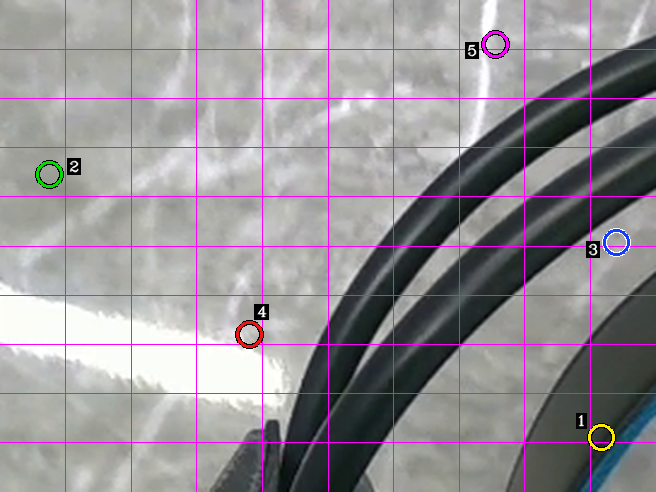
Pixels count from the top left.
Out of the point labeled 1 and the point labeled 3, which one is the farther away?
point labeled 3
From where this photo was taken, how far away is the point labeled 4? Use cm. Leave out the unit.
36.8
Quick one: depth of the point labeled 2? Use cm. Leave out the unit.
37.9
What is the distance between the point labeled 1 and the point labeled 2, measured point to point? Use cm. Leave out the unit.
31.0
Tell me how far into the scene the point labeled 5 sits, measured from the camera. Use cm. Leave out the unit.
39.9
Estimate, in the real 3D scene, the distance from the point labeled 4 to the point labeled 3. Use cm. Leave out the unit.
15.2
